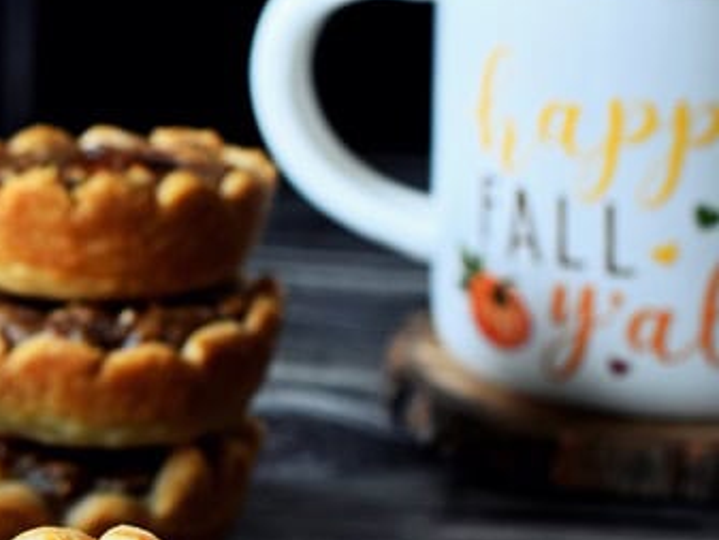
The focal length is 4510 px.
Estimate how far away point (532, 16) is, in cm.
83.9
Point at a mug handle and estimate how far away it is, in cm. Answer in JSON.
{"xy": [301, 103], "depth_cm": 88.6}
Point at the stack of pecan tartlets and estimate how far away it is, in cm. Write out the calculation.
Location: (90, 334)
Edge pixels: (52, 521), (131, 135)
Size in pixels = sqrt((131 - 52)^2 + (521 - 135)^2) = 394 px
Actual size: about 6.9 cm
Distance = focal length * actual size / size in pixels = 4510 * 6.9 / 394 = 79.0 cm
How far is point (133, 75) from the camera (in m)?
1.115
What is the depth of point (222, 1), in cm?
110.4
